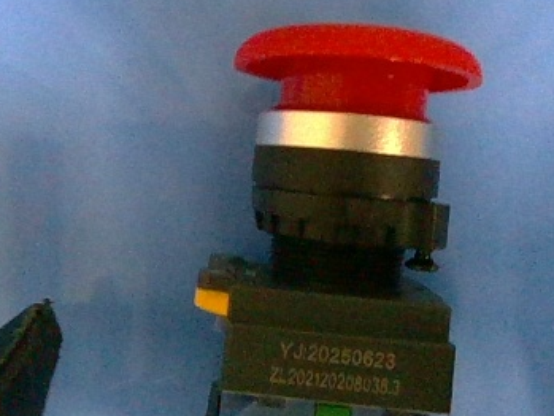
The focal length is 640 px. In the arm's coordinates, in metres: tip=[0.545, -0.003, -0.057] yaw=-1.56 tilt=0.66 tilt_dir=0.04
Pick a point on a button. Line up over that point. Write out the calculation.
Button: at (346, 294)
Spot straight below the gripper: (297, 309)
Offset right in the image ≈ 0.005 m
Offset up in the image ≈ 0.003 m
Image right, in the arm's axes = (cos(yaw), sin(yaw)) = (cos(-1.56), sin(-1.56)) = (0.011, -1.000)
Image up, in the arm's axes = (-sin(yaw), cos(yaw)) = (1.000, 0.011)
Move = offset right × image right + offset up × image up = 0.005 × (0.011, -1.000) + 0.003 × (1.000, 0.011) = (0.003, -0.005) m
New position = tip + move = (0.545, -0.003) + (0.003, -0.005) = (0.548, -0.008) m
Distance to move = √(0.003² + (-0.005)²) = 0.006 m
Lined up before the move (within 0.02 m)? 0.006 < 0.02, so yes
